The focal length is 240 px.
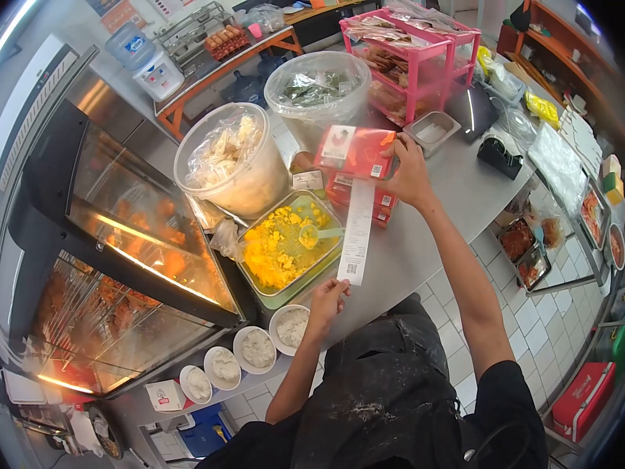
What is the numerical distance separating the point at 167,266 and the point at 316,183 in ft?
1.54

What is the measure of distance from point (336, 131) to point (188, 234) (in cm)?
48.3

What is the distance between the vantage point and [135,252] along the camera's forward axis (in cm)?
43.2

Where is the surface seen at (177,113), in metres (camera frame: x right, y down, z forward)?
(-0.870, -0.812, 1.259)

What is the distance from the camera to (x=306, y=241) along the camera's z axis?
653 millimetres

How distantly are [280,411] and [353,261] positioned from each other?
35.9cm

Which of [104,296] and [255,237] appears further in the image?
[255,237]

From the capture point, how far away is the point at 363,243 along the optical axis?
53.2 centimetres

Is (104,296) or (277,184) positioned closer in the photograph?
(104,296)

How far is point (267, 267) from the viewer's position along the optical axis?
636 millimetres

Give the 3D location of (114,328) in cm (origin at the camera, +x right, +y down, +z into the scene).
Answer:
(-61.0, 28.9, 51.2)

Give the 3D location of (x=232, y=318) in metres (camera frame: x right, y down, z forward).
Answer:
(-0.184, 0.195, 0.517)

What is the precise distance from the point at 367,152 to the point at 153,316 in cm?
73.0

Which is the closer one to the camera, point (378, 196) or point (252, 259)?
point (378, 196)

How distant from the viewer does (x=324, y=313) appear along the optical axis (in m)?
0.46

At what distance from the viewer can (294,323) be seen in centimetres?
58.7

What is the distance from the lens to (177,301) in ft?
1.26

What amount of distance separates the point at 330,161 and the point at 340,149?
1.44 inches

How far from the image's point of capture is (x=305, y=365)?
0.42 metres

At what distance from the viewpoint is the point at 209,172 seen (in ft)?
1.86

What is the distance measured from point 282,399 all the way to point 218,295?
29.5 centimetres
